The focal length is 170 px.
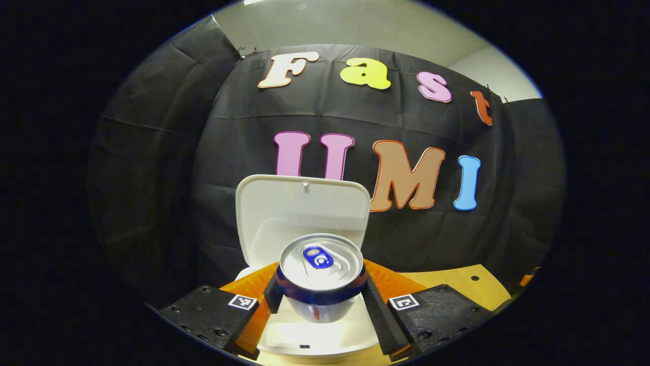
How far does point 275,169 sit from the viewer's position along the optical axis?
57.9 cm

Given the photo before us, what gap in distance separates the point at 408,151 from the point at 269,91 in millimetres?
631

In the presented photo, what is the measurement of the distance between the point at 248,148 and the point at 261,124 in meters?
0.122

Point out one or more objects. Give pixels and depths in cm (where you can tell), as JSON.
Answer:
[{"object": "pop can", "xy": [321, 277], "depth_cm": 9.8}, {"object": "lid", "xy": [303, 211], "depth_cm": 19.9}, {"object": "garbage bin", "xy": [304, 335]}]

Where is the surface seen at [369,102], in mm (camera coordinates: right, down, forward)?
(172, -356, 529)

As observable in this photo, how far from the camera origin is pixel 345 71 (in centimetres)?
53.2

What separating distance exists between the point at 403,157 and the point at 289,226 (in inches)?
19.26

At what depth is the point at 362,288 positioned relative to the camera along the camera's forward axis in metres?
0.101

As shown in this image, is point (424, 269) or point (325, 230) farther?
point (424, 269)

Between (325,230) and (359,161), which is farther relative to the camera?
(359,161)

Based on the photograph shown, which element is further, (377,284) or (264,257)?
(264,257)

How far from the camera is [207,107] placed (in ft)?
1.714

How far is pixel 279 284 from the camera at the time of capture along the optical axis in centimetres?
9.9

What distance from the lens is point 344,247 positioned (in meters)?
0.122

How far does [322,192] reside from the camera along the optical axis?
0.195 m

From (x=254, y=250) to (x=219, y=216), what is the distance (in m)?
0.552

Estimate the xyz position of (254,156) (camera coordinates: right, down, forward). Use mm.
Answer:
(-275, -125, 580)

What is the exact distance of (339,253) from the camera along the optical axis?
0.386ft
